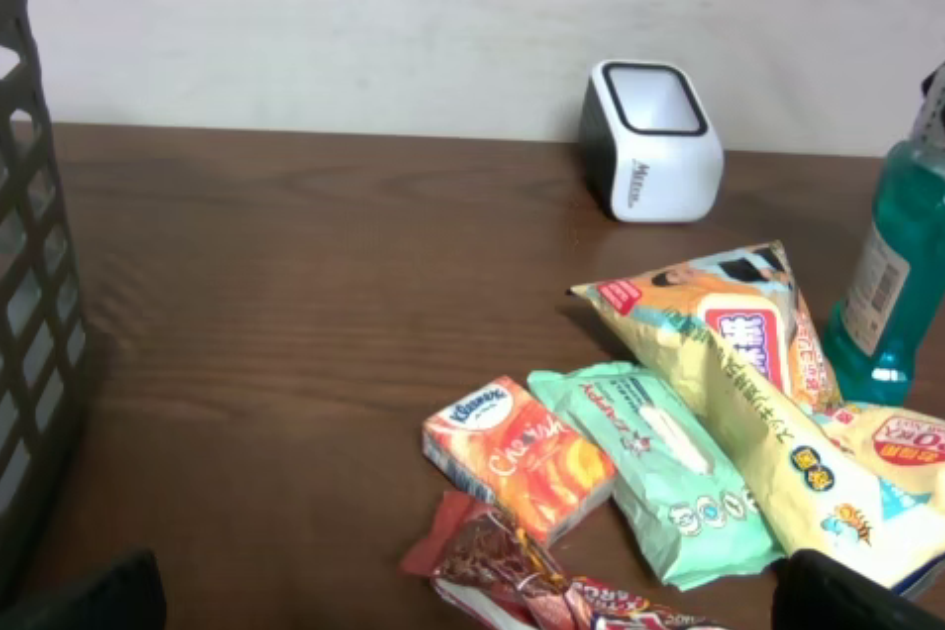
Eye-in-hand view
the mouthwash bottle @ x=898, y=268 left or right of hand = right
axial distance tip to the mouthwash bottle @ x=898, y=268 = 23cm
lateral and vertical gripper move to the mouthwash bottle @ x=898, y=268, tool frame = 21cm right, 3cm down
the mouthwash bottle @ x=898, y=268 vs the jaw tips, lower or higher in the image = higher
